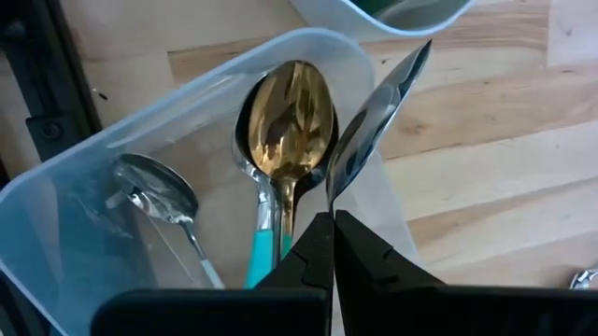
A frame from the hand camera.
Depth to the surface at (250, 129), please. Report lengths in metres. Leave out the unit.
0.129
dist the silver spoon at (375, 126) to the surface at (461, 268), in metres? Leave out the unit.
0.179
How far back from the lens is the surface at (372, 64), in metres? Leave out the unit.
0.180
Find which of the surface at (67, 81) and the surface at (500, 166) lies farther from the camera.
surface at (500, 166)
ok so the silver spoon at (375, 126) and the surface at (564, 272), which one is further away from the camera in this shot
surface at (564, 272)
